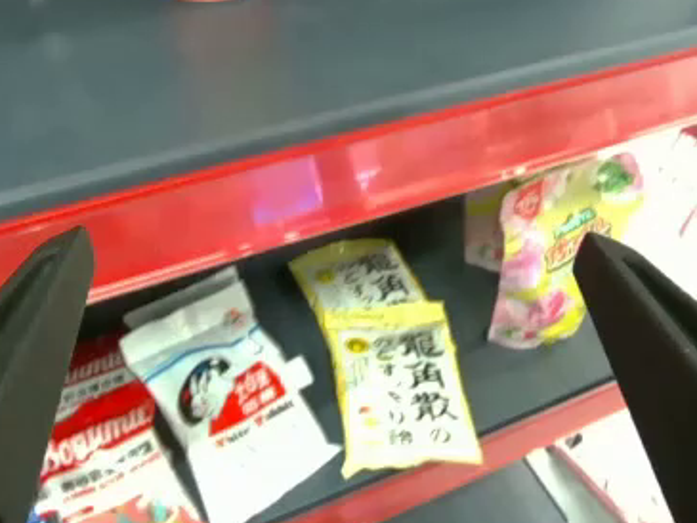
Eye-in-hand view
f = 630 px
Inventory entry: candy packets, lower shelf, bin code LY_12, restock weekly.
Input: What's the distance to the yellow packet at pixel (388, 365) from the camera position?
Output: About 657 millimeters
Input: is the white packet at pixel (226, 403) behind the spot at pixel (373, 235) depth-wise
Write 1 for yes and 0 for no.
Output: 0
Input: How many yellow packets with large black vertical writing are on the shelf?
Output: Two
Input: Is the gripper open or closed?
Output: Open
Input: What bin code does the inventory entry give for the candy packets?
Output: LY_12
Input: Is the pink-green bag at pixel (541, 251) in front of the shelf at pixel (312, 174), as seen from the camera? Write 1 for yes and 0 for no.
Output: 0
Input: Could you check if the spot at pixel (243, 487) is closer to the camera than 230 millimeters? Write 1 for yes and 0 for no.
Output: 0
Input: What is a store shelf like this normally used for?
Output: It is used to hold and display products for sale.
